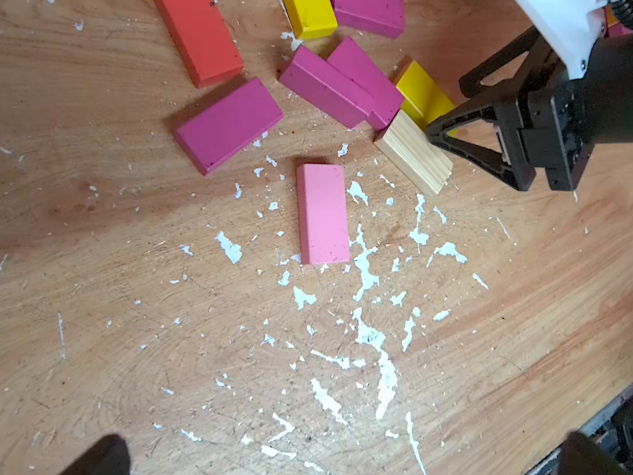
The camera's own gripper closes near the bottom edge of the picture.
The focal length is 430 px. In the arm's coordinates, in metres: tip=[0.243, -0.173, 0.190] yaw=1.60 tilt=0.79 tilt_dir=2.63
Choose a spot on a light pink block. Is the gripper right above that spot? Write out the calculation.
Light pink block: pixel (321, 179)
Spot straight below the gripper: (204, 361)
Offset right in the picture ≈ 0.064 m
Offset up in the picture ≈ 0.103 m
Picture right, in the arm's axes = (cos(yaw), sin(yaw)) = (cos(1.60), sin(1.60)) = (-0.029, 1.000)
Picture up, in the arm's axes = (-sin(yaw), cos(yaw)) = (-1.000, -0.029)
Move = offset right · picture right + offset up · picture up = 0.064 · (-0.029, 1.000) + 0.103 · (-1.000, -0.029) = (-0.105, 0.061) m
Target = tip + move = (0.243, -0.173) + (-0.105, 0.061) = (0.138, -0.112) m
Distance to move = √((-0.105)² + 0.061²) = 0.121 m
Lined up (within 0.02 m)? 0.121 ≥ 0.02, so no
